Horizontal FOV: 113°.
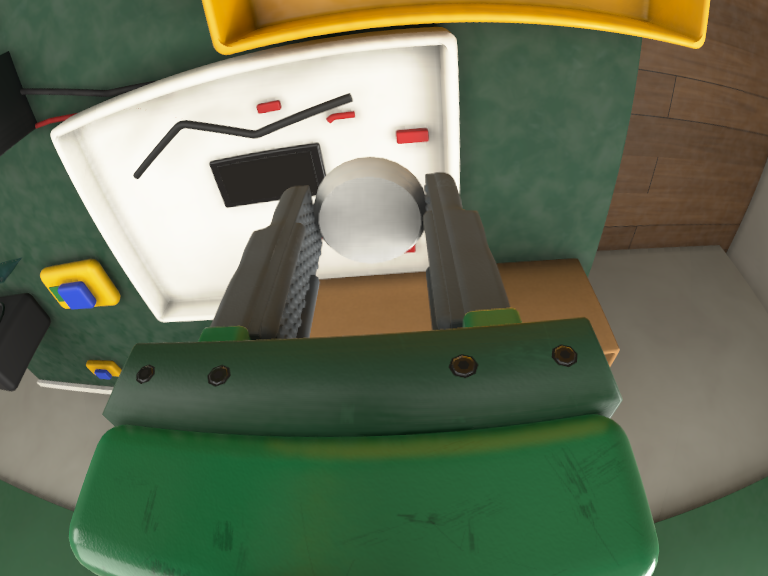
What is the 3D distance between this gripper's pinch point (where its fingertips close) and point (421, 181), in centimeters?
44.6

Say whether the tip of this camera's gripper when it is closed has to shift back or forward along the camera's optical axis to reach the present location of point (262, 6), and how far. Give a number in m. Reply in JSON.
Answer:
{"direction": "forward", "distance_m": 0.233}

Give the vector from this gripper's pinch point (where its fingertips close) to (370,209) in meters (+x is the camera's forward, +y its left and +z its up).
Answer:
(-0.012, 0.000, -0.002)

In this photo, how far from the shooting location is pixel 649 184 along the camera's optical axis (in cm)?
136.4

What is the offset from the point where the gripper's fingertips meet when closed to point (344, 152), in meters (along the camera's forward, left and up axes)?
(0.388, 0.052, 0.165)

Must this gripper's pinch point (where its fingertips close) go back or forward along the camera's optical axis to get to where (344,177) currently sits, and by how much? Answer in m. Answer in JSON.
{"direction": "back", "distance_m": 0.018}

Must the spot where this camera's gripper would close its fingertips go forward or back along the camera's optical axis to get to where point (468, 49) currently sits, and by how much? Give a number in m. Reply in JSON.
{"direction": "forward", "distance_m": 0.285}

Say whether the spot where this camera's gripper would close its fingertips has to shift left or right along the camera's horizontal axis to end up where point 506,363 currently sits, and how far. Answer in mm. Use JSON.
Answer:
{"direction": "right", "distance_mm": 25}

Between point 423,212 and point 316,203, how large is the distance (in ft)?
0.131

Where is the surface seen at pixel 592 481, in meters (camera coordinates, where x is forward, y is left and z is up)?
(0.043, -0.028, -0.026)

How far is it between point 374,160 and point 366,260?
1.59 inches

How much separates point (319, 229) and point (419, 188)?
0.134 feet

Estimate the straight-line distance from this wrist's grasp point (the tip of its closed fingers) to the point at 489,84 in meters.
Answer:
0.430

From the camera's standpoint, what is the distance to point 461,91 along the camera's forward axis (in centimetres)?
47.9

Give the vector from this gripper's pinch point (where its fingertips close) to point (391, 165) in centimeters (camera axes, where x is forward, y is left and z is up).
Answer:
(-1.6, -0.8, 1.3)

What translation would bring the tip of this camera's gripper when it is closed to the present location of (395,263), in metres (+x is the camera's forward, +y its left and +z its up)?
(0.541, -0.026, 0.013)

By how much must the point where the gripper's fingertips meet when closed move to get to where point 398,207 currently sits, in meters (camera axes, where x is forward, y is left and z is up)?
(-0.012, -0.010, -0.002)

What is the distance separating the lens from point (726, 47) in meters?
0.878

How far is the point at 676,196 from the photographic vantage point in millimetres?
1391

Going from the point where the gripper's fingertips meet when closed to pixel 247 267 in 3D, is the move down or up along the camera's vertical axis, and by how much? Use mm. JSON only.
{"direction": "down", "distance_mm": 25}
